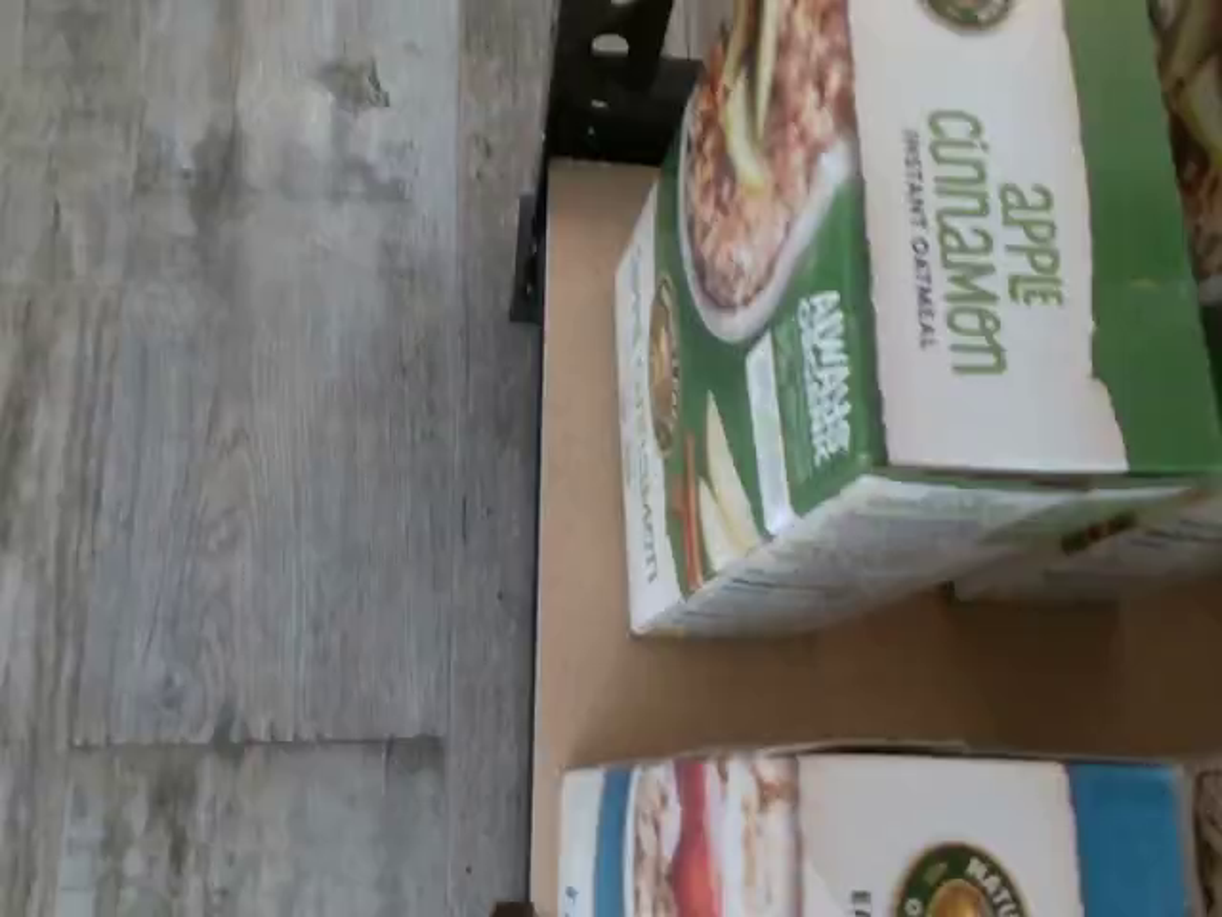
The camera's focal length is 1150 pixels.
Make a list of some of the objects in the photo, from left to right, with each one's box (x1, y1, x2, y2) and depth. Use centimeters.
- black metal bracket: [510, 0, 699, 323]; 38.6 cm
- blue and white box: [558, 749, 1205, 917]; 16.2 cm
- green oatmeal box: [617, 0, 1222, 632]; 19.0 cm

